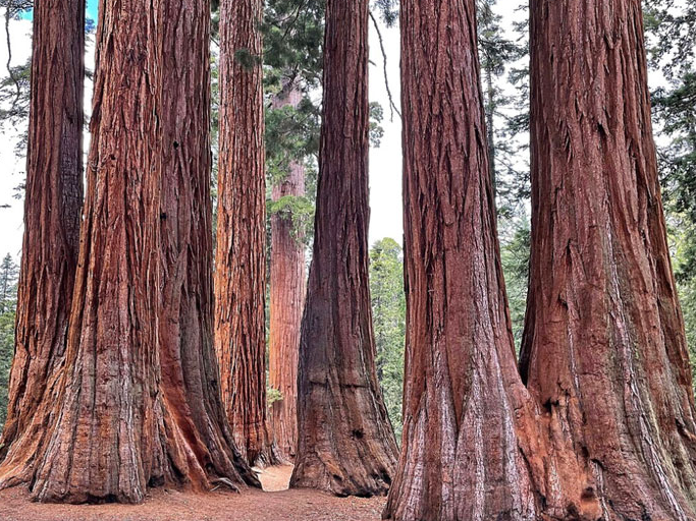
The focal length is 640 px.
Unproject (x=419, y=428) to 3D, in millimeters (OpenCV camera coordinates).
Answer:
(515, 1219, 4583)

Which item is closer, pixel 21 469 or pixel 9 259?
pixel 21 469

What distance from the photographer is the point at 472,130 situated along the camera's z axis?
16.5 feet

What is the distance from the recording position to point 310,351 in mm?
7381

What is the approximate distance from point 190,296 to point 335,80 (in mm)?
3323

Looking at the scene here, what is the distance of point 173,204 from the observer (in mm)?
6956

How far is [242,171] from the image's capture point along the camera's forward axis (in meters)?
10.5

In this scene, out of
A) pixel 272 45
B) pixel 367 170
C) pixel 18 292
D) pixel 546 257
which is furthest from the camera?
pixel 272 45

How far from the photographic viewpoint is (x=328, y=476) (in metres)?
6.87

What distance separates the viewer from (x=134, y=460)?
5.27 meters

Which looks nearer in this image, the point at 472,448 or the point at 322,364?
the point at 472,448

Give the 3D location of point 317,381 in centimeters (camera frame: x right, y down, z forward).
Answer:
(-35, 138, 724)

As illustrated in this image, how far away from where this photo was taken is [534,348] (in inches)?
186

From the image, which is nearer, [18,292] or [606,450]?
[606,450]

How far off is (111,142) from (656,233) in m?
4.63

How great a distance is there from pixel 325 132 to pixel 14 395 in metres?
4.58

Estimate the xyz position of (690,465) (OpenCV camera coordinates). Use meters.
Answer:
(2.17, 1.30, 4.04)

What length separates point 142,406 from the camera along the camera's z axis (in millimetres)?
5538

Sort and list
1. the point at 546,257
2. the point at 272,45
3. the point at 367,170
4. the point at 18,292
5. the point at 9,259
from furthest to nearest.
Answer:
the point at 9,259
the point at 272,45
the point at 367,170
the point at 18,292
the point at 546,257

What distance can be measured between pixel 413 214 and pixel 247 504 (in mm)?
2987

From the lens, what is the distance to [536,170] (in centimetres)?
501

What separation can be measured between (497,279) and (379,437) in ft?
9.80

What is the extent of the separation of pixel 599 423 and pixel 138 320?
3.87 meters
